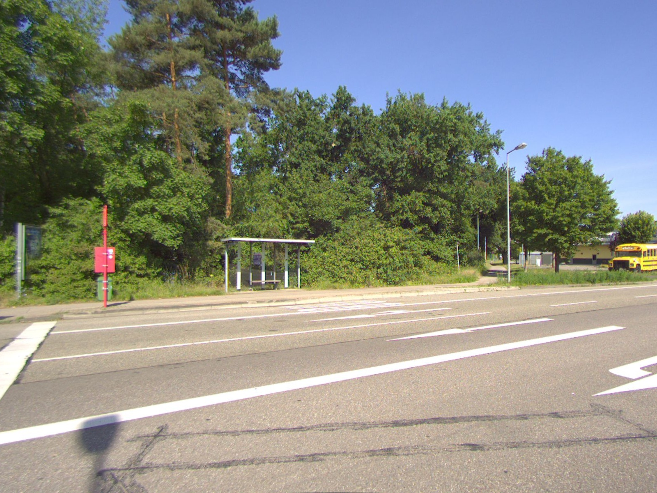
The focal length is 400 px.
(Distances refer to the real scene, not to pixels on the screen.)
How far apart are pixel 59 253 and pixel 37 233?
1110 mm

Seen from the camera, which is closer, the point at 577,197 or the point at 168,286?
the point at 168,286

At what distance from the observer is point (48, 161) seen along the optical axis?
80.5 feet

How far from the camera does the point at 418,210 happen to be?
3065 cm

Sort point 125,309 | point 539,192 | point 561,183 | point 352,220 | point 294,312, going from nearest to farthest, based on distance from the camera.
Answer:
point 294,312, point 125,309, point 352,220, point 561,183, point 539,192

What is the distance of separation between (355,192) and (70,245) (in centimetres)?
1606

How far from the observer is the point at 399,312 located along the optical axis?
415 inches

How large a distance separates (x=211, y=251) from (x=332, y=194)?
831cm

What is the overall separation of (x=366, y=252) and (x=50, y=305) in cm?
1483

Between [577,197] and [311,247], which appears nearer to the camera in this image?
[311,247]

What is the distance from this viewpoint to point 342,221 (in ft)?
80.3

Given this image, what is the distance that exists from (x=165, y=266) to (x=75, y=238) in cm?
466

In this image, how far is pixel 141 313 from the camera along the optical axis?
11089mm

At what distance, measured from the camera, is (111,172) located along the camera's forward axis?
16215mm

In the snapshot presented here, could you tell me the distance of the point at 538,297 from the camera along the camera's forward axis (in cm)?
1383

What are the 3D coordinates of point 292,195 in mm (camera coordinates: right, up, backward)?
(-2256, 3122, -25788)

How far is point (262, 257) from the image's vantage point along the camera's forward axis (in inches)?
812

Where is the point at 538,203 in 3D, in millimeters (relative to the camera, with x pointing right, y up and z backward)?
(15272, 2965, -28920)

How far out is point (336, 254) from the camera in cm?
2218

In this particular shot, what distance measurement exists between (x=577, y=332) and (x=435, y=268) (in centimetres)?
1904

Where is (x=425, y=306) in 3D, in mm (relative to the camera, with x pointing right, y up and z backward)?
(2790, -1670, -11578)

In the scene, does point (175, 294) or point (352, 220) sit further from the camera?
point (352, 220)

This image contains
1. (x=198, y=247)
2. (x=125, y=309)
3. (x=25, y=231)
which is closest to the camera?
(x=125, y=309)
